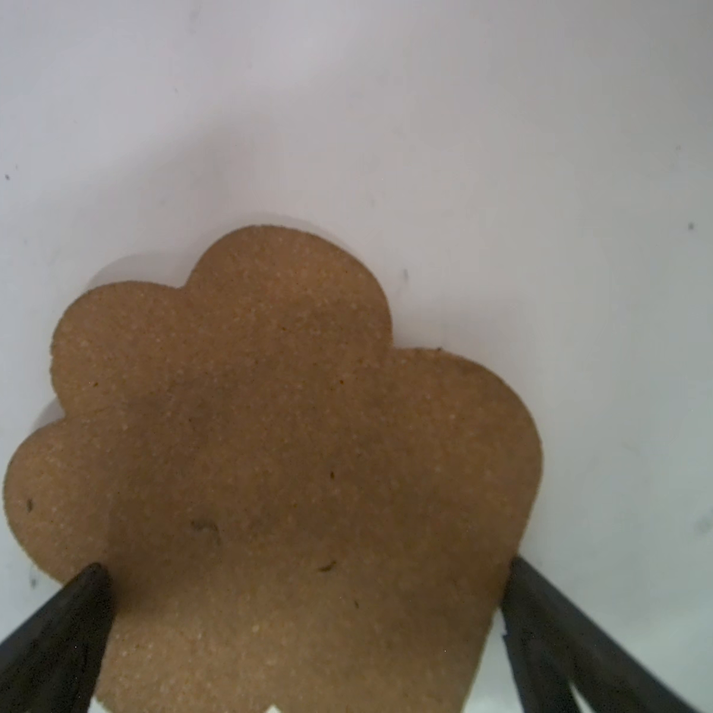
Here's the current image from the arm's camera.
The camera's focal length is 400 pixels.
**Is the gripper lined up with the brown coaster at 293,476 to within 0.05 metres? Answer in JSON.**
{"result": true}

